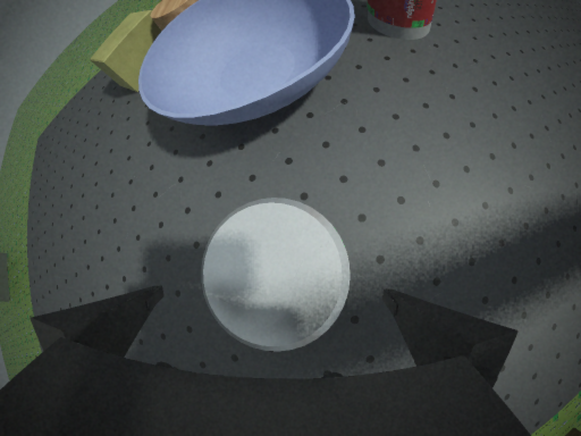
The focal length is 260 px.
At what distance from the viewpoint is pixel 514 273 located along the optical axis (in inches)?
4.99

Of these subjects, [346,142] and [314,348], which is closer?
[314,348]

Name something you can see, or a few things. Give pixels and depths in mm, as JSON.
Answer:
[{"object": "bowl", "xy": [242, 58], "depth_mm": 208}, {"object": "can", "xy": [275, 274], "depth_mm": 129}, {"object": "block", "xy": [127, 49], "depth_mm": 195}]

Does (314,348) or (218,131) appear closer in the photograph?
(314,348)

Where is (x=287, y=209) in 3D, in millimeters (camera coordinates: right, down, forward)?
(-2, -4, 134)

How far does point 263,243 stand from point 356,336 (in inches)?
3.28

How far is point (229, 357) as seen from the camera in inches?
6.24

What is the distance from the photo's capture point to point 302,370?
0.482 feet

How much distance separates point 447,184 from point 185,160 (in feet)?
0.669

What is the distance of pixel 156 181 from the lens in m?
0.203

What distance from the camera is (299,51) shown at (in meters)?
0.194

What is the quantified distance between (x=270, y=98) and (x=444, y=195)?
0.127 meters

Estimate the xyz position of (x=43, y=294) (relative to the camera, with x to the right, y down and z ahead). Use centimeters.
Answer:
(-34.2, 10.6, 22.3)

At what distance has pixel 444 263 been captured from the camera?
0.465 ft

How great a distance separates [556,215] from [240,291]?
24.2 cm

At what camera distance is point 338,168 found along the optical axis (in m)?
0.170

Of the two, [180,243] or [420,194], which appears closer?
[420,194]

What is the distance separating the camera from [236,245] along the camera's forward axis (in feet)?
0.448
